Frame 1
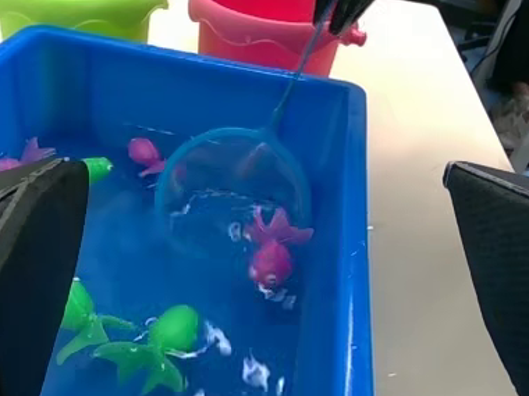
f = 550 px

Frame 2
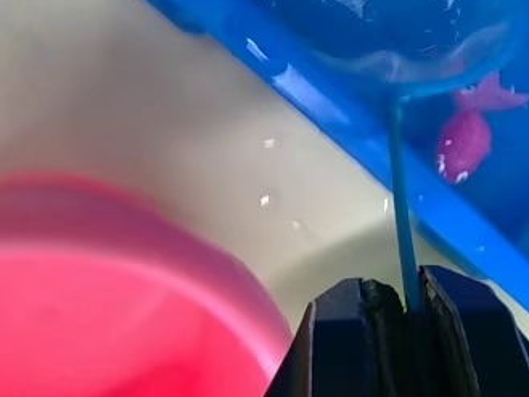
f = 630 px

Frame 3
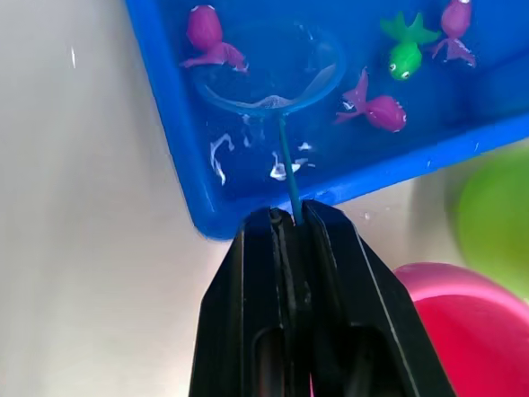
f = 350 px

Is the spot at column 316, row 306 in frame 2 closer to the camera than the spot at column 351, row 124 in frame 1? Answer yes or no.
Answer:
Yes.
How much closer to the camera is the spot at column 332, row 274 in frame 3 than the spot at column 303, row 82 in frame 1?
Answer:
211 millimetres.
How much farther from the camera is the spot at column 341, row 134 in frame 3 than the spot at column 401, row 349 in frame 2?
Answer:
127 millimetres.
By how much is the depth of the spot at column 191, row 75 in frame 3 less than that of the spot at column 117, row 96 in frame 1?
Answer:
117 millimetres.
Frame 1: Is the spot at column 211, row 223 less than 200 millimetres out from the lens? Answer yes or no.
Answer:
No.
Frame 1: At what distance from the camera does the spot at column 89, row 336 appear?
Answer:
213 millimetres.
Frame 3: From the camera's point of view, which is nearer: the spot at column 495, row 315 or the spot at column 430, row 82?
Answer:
The spot at column 495, row 315.
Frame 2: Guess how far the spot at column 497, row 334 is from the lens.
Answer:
65 millimetres.
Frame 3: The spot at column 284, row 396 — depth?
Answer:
60 millimetres.
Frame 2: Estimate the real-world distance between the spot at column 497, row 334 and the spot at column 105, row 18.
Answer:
162 millimetres.
